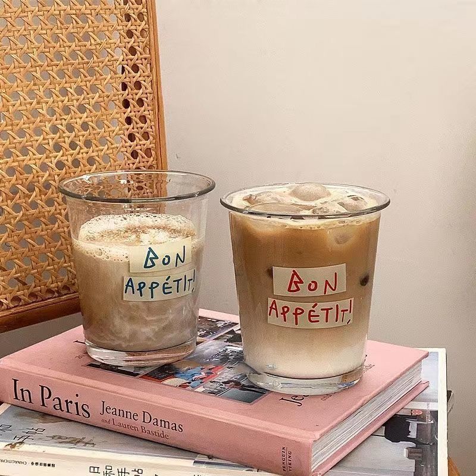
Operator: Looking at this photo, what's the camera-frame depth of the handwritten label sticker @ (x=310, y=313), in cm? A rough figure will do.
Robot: The depth is 54 centimetres.
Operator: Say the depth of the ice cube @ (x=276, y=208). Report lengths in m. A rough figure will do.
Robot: Depth: 0.55 metres.
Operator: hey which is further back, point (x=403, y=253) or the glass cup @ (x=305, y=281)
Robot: The farther one is point (x=403, y=253).
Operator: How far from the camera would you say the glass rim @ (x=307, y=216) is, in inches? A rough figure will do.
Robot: I'd estimate 21 inches.
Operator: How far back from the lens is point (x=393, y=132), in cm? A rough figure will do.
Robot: I'd estimate 76 centimetres.
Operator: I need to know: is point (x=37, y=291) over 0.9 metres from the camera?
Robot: Nope
